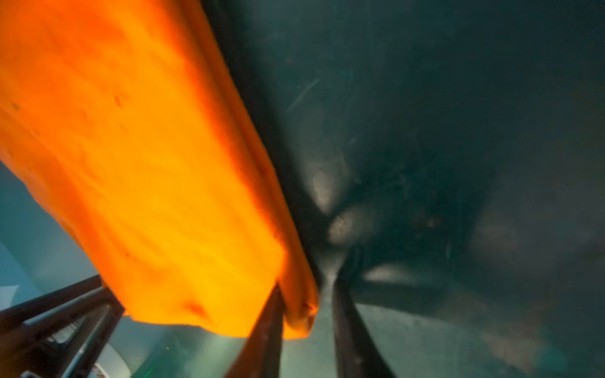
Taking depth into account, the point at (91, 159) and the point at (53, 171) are 5.7 centimetres apart.
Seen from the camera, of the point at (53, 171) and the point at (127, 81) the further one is the point at (53, 171).
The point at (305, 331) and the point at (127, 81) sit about 11.7 centimetres from each other.
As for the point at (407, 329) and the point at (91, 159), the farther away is the point at (91, 159).
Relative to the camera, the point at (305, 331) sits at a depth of 9.5 centimetres.
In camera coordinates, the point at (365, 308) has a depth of 9.0 centimetres.
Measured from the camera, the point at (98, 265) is 15.2 centimetres away.
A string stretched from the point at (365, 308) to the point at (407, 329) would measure 1.7 centimetres.
